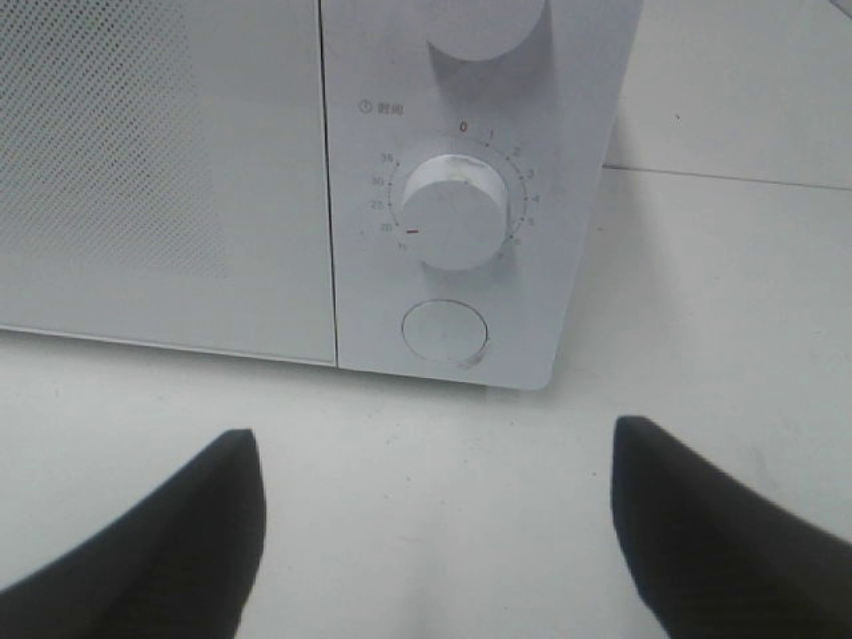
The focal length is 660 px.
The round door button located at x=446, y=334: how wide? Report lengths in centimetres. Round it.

3 cm.

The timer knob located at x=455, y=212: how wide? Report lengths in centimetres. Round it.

4 cm.

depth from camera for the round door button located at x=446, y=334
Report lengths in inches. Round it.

11 in.

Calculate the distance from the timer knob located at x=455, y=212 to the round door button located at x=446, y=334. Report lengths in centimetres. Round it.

7 cm.

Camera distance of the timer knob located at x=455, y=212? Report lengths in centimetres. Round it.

22 cm.

